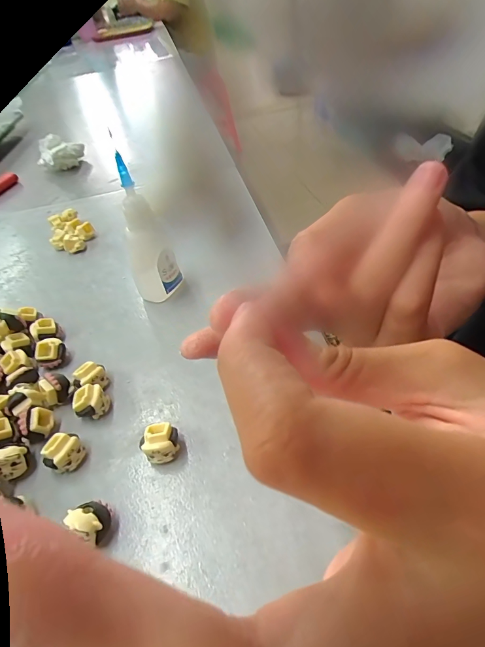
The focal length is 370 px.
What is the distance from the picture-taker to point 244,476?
0.156 metres

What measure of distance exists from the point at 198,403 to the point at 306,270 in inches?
3.57

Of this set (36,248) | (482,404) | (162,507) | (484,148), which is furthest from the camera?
(36,248)

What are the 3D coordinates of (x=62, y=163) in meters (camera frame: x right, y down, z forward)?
(-0.224, -0.199, 0.454)

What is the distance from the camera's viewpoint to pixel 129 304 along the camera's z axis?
24.9 centimetres

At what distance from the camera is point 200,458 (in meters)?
0.164

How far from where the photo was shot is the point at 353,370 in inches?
3.72

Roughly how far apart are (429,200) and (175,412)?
143mm

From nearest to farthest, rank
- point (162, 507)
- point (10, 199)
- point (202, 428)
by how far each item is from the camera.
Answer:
point (162, 507)
point (202, 428)
point (10, 199)

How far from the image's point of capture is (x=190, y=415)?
18.1 cm

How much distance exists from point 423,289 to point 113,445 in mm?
151

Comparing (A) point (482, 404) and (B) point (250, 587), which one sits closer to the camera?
(A) point (482, 404)

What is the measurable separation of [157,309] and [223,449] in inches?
4.45

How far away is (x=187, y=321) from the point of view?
233mm

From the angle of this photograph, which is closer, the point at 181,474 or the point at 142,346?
the point at 181,474

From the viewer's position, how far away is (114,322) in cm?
24.2

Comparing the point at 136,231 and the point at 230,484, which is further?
the point at 136,231

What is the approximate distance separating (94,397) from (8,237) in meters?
0.253

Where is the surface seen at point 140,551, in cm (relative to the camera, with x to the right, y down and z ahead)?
(-3.9, 8.8, 14.0)

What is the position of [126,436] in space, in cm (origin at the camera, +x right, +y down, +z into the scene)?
(-5.6, 5.5, 17.7)

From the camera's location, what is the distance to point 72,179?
1.444 ft

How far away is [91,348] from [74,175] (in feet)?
1.059

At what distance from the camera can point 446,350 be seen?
0.316 feet
